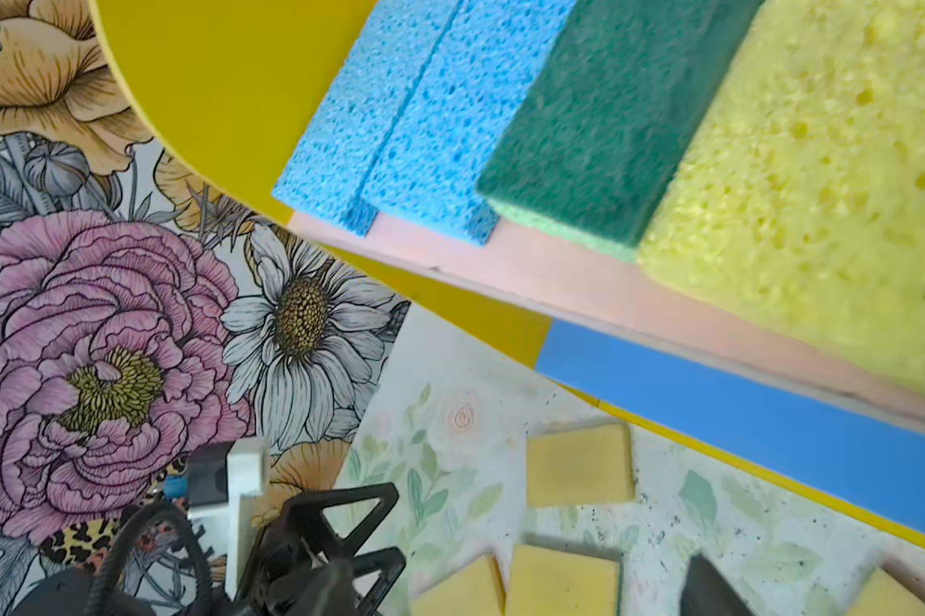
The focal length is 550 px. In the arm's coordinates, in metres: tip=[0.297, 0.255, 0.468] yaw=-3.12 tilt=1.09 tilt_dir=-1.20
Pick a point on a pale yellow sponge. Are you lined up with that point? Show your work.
Pale yellow sponge: at (917, 113)
Going straight down, the gripper lands at: (828, 598)
Offset right in the image ≈ 0.087 m
Offset up in the image ≈ 0.087 m
Image right, in the arm's axes = (cos(yaw), sin(yaw)) = (cos(-3.12), sin(-3.12)) = (-1.000, -0.022)
Image up, in the arm's axes = (-sin(yaw), cos(yaw)) = (0.022, -1.000)
Move = offset right × image right + offset up × image up = 0.087 × (-1.000, -0.022) + 0.087 × (0.022, -1.000) = (-0.085, -0.089) m
Goal = tip + move = (0.297, 0.255) + (-0.085, -0.089) = (0.212, 0.166) m
Length of the move = √((-0.085)² + (-0.089)²) = 0.123 m
Lined up (within 0.02 m)? 0.123 ≥ 0.02, so no
